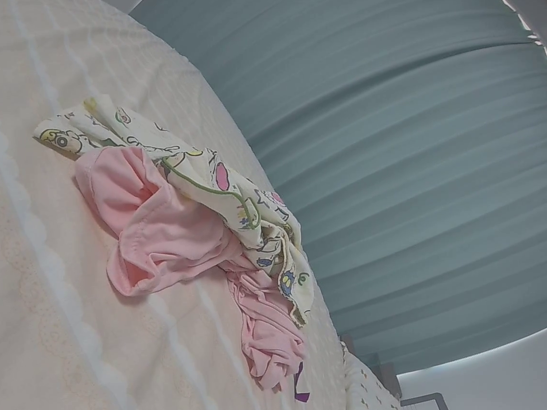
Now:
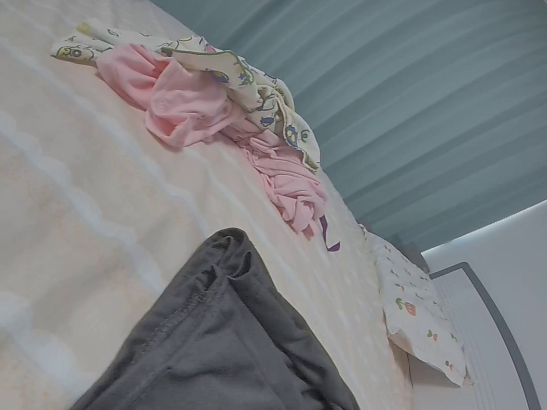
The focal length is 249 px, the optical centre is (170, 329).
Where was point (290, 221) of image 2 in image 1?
[258, 378]
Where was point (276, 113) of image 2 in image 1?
[276, 256]
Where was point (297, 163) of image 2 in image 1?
[283, 313]
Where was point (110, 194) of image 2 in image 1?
[14, 392]
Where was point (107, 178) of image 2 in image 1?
[18, 366]
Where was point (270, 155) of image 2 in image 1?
[258, 297]
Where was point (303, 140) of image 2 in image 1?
[300, 284]
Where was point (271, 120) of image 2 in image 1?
[268, 262]
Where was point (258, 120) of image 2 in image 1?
[255, 259]
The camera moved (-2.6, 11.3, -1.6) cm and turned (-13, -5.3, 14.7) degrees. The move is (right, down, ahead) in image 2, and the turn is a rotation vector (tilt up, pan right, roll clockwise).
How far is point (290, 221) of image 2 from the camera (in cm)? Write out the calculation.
Match in image 1: (258, 378)
Lens distortion: too large to triangulate
Depth ≈ 31.9 cm
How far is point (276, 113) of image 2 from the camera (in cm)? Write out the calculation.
Match in image 1: (276, 256)
Lens distortion: too large to triangulate
Depth ≈ 26.1 cm
